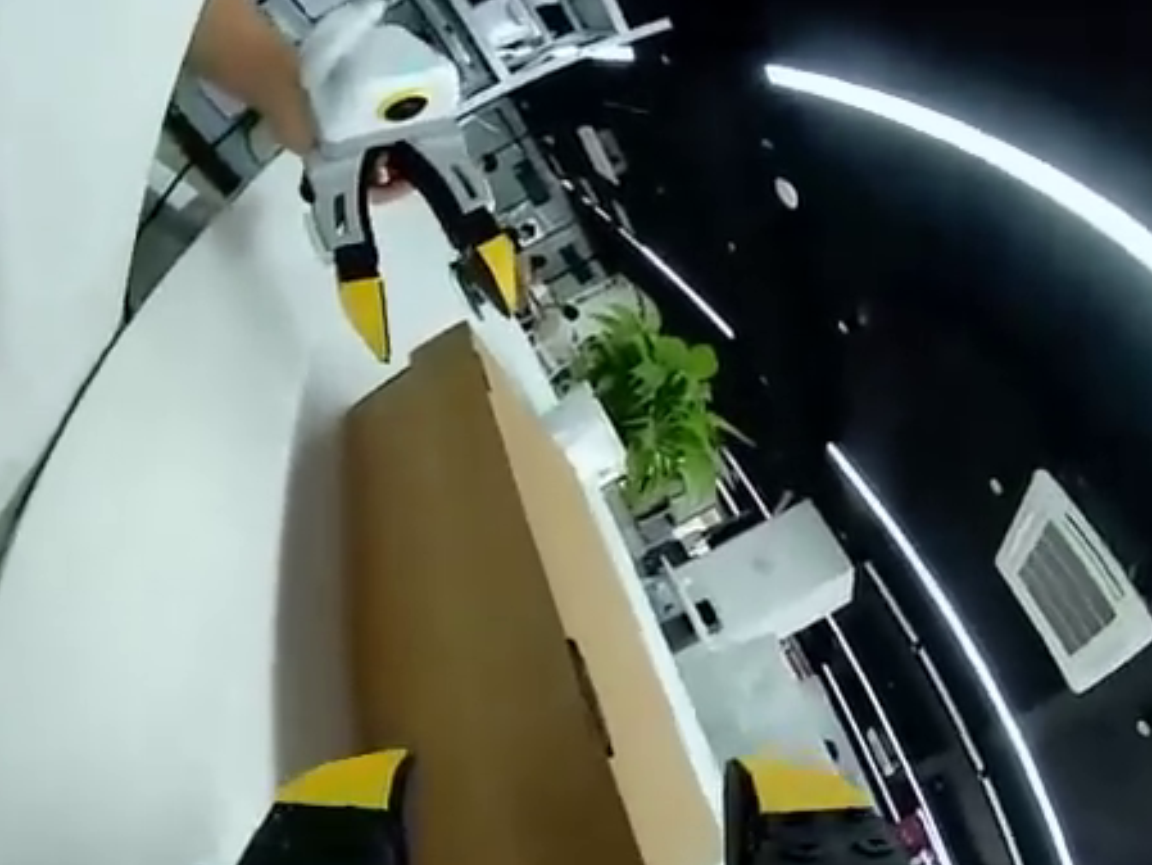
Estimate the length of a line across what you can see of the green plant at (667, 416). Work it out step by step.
True size ≈ 35.2 cm
Opposite edges: (625, 308), (699, 497)
Size in pixels = sqrt((699 - 625)^2 + (497 - 308)^2) = 203 px
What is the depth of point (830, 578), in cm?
494.7
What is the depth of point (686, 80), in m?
2.83
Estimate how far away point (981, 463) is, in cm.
231.2
